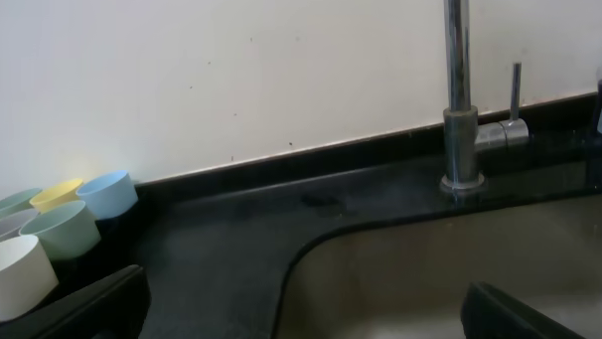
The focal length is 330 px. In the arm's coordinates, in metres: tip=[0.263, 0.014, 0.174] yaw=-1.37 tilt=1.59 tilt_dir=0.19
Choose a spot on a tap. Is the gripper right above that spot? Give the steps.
Tap: at (459, 94)
Spot straight below the gripper: below the picture
Error right in the picture ≈ 0.155 m
Error up in the picture ≈ 0.285 m
Picture right, in the arm's axes = (cos(yaw), sin(yaw)) = (cos(-1.37), sin(-1.37)) = (0.199, -0.980)
Picture up, in the arm's axes = (-sin(yaw), cos(yaw)) = (0.980, 0.199)
Move = error right × picture right + error up × picture up = 0.155 × (0.199, -0.980) + 0.285 × (0.980, 0.199) = (0.310, -0.095) m
Target = tip + move = (0.263, 0.014) + (0.310, -0.095) = (0.573, -0.081) m
Length of the move = √(0.310² + (-0.095)²) = 0.324 m
Lined up (within 0.02 m)? 0.324 ≥ 0.02, so no
